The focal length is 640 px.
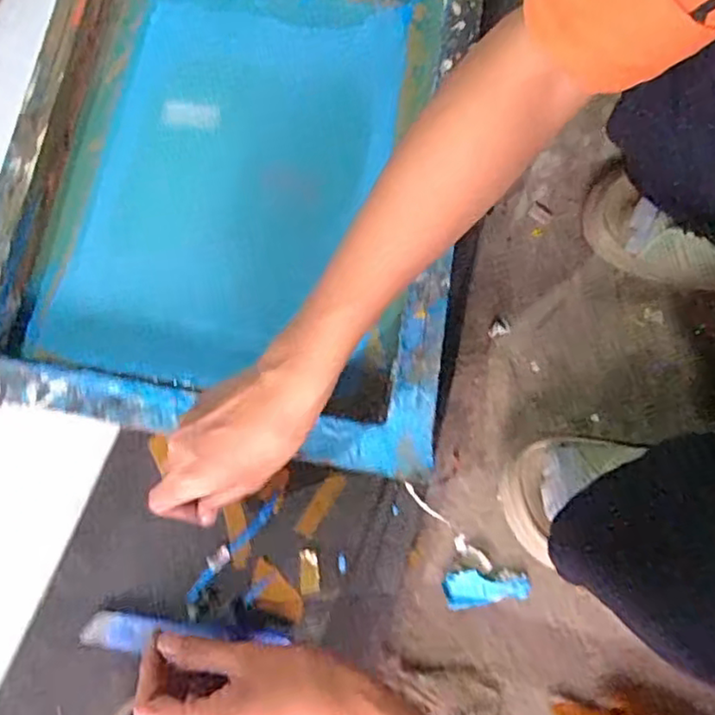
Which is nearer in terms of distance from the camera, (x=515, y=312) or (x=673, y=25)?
(x=673, y=25)

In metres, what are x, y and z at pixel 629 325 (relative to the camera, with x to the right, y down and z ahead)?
(0.241, -0.031, 0.584)

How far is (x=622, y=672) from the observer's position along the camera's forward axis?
20.69 inches

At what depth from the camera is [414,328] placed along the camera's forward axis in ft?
1.500

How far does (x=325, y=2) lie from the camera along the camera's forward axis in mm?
554

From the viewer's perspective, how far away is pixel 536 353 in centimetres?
57.1

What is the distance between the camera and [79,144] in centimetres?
51.0

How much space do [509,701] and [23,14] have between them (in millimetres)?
714

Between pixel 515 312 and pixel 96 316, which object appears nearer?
pixel 96 316

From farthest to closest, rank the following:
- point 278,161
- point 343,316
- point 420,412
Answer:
point 278,161 > point 420,412 > point 343,316

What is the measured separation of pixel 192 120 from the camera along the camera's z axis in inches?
21.29

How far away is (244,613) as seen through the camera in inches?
17.98

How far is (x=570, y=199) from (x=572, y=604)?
33.8cm

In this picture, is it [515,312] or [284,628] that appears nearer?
[284,628]

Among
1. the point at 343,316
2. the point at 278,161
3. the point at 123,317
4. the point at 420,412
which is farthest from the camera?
the point at 278,161

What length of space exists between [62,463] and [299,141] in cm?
32.4

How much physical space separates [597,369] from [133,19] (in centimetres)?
51.9

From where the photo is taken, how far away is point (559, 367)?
1.876ft

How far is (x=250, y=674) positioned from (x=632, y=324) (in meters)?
0.428

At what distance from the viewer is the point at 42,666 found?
44.6cm

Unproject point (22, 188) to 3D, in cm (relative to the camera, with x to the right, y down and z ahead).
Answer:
(-26.1, -13.1, 47.4)

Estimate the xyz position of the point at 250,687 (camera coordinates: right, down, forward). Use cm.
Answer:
(-5.5, 16.7, 34.4)

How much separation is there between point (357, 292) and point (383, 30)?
1.087 ft
